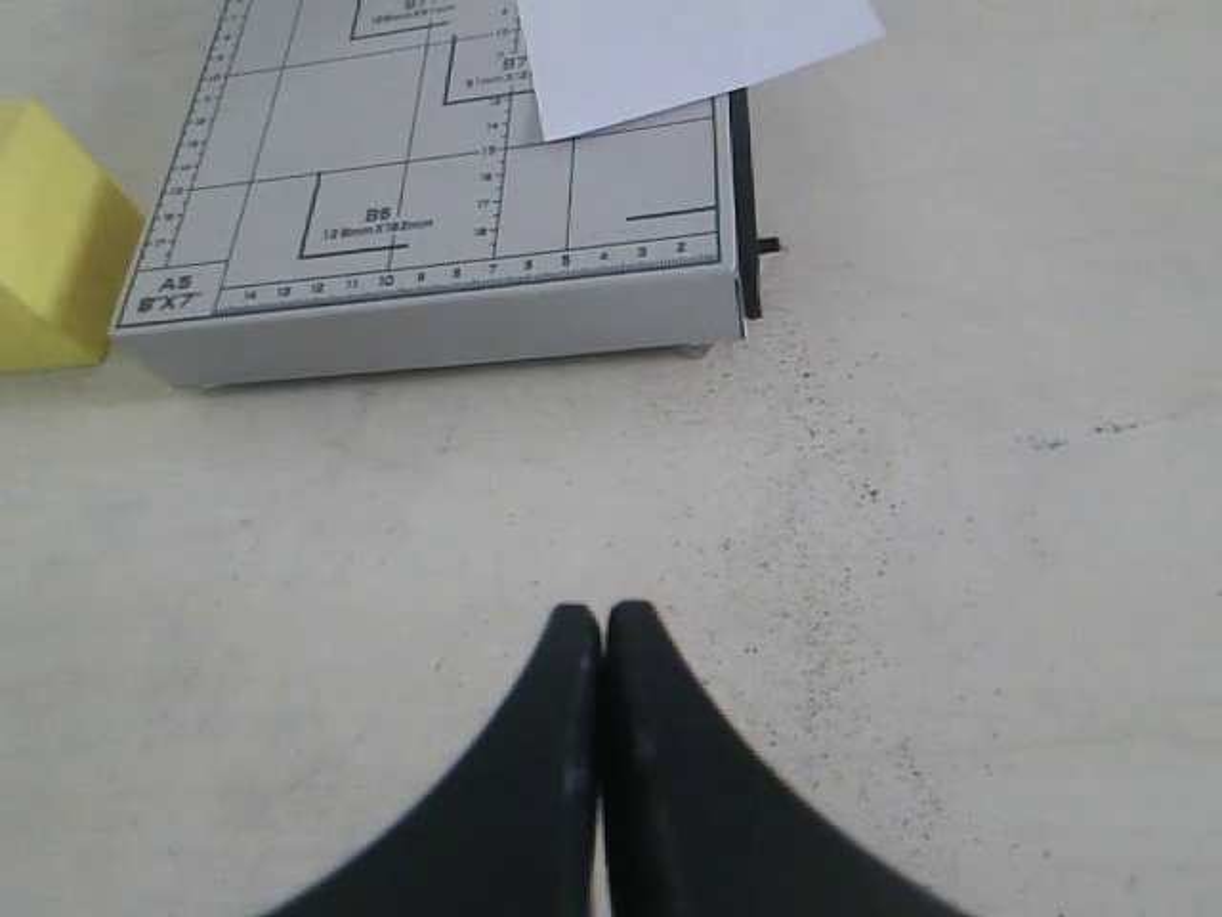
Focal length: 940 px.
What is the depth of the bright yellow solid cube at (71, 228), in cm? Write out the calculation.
Real size ≈ 7.3 cm
Opposite edges: (71, 138), (71, 365)
Size in pixels = 365 − 138 = 227 px
Distance = focal length × real size / size in pixels = 940 × 7.3 / 227 = 30.2 cm
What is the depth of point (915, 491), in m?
0.234
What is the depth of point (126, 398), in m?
0.307
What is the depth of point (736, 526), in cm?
24.0
